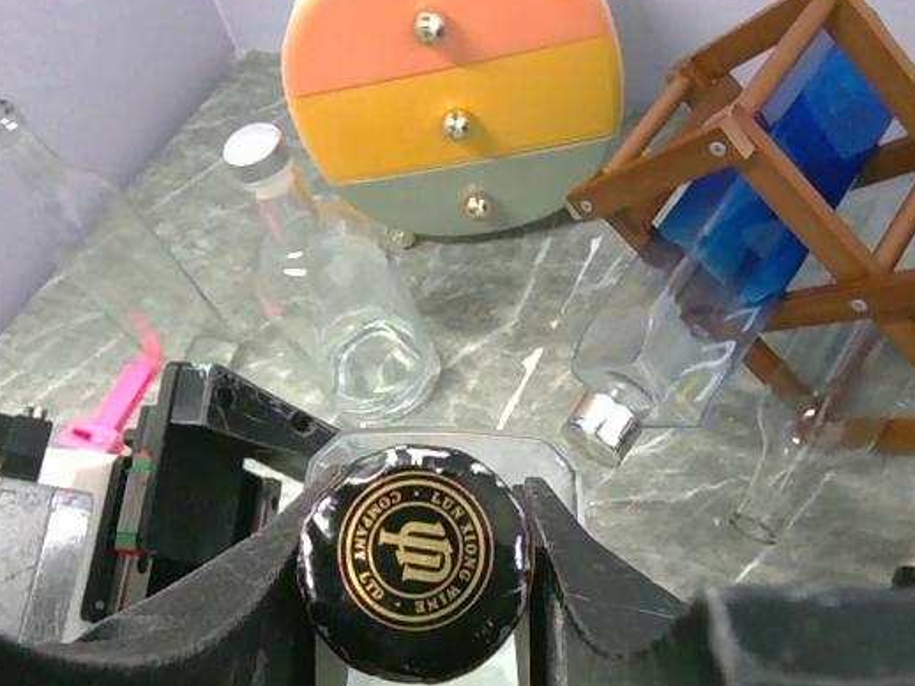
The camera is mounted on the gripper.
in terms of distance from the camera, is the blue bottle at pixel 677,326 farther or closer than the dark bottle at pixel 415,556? farther
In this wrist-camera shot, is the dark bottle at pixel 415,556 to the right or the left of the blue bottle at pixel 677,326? left
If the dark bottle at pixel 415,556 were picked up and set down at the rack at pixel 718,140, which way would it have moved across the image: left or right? right
